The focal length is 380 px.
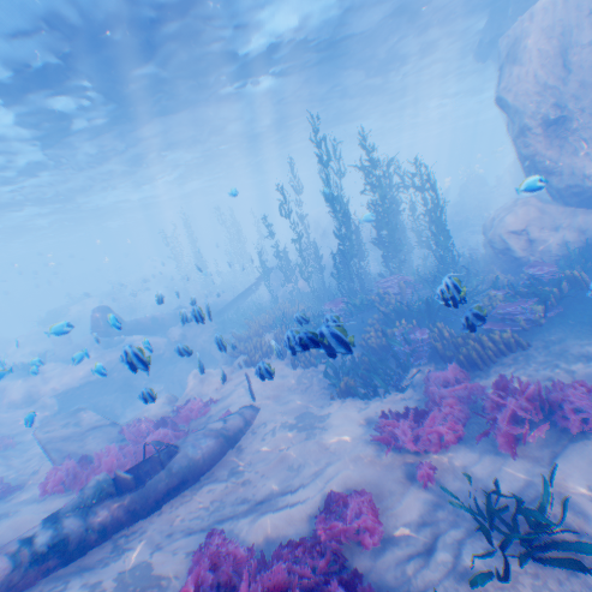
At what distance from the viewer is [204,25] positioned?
13472mm

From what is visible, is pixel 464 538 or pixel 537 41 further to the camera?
pixel 537 41

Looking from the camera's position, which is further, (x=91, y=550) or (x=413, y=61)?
(x=413, y=61)

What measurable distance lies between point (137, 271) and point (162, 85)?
151ft

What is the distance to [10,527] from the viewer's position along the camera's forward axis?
26.6ft

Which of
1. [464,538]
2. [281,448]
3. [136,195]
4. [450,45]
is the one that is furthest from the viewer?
[136,195]

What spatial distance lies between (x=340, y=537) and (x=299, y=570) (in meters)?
0.94

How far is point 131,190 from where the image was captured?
128 feet

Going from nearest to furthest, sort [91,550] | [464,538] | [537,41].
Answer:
[464,538] → [91,550] → [537,41]

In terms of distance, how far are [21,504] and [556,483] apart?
11476 mm

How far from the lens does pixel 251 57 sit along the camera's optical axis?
17.0 metres

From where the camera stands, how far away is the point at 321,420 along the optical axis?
10.1m

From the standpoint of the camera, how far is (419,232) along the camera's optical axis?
63.0 ft

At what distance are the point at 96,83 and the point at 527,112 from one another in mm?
16666

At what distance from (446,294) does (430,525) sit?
144 inches

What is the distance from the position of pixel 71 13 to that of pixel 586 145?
17.1 m

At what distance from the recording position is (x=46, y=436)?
12.0 meters

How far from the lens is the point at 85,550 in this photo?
22.7ft

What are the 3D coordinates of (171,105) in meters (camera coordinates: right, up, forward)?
(-6.68, 10.24, 19.84)

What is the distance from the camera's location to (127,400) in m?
22.4

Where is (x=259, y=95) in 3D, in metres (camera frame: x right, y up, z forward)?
(-2.16, 12.03, 22.28)

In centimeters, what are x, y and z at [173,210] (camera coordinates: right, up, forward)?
(-2180, 1529, 6704)

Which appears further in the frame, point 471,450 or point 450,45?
point 450,45
